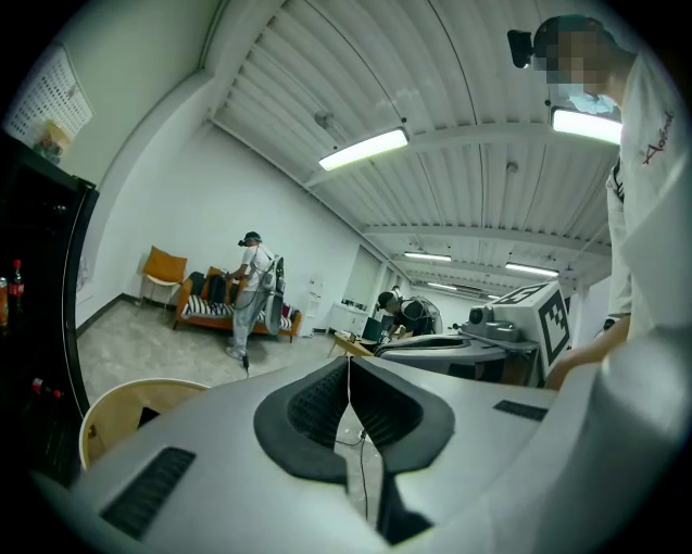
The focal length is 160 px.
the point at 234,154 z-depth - 193 centimetres
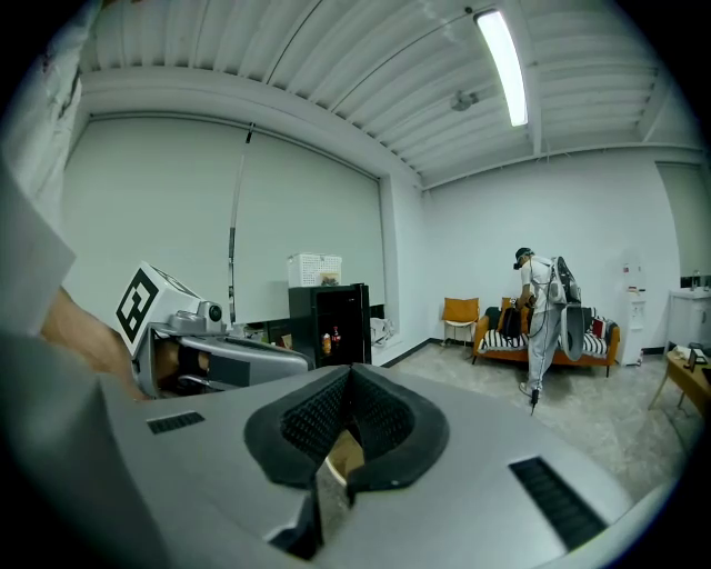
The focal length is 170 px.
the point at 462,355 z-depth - 201 centimetres
